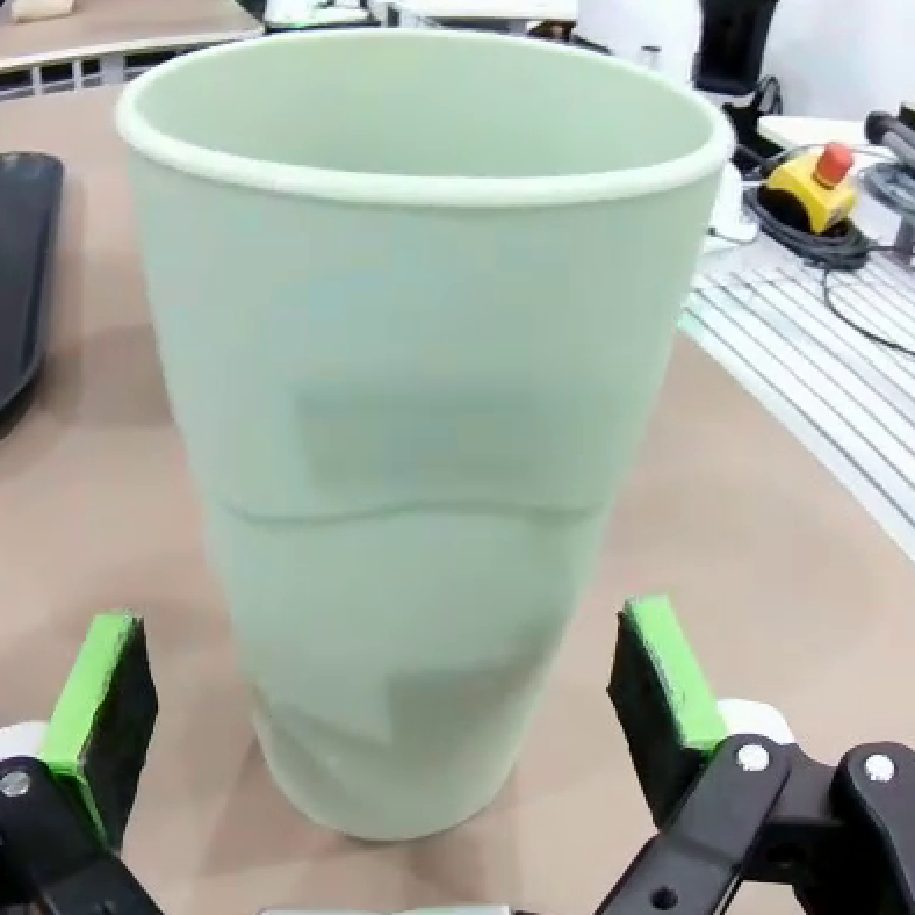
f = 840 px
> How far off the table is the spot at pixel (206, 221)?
15 cm.
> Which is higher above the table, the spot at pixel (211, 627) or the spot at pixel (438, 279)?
The spot at pixel (438, 279).
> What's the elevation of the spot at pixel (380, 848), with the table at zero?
0 cm.
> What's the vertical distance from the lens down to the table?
19 cm.
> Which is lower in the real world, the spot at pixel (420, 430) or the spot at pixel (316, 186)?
The spot at pixel (420, 430).
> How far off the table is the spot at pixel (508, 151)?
14 cm.
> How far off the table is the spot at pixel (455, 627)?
9 cm.
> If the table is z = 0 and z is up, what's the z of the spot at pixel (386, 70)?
15 cm.
